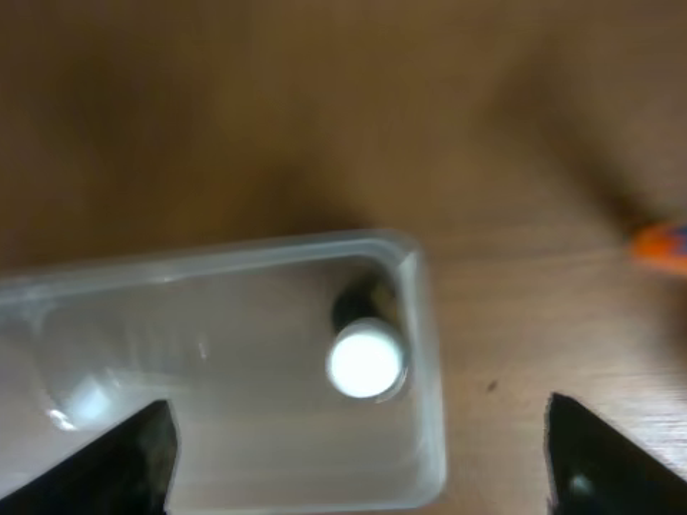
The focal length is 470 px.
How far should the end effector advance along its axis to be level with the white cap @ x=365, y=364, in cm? 9.1 cm
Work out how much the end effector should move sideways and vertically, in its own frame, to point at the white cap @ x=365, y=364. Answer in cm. right 0.9 cm / down 5.5 cm
